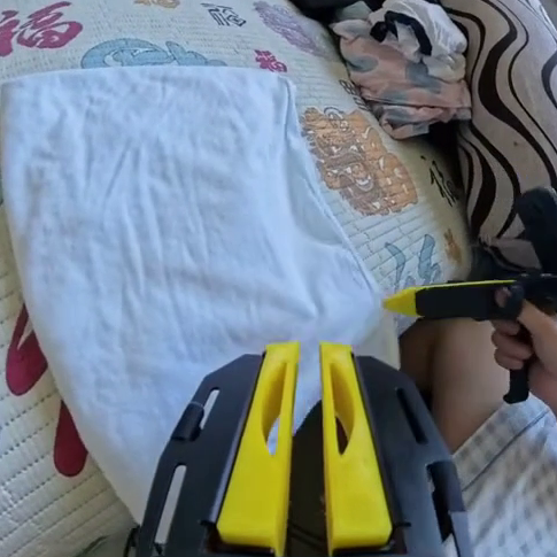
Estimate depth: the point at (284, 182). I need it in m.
0.292 m

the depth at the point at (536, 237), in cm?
21.3 cm

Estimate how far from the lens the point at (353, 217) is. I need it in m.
0.358 m

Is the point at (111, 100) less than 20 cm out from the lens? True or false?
false

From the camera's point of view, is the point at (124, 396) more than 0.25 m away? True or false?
false

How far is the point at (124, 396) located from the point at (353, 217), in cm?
29.1 cm

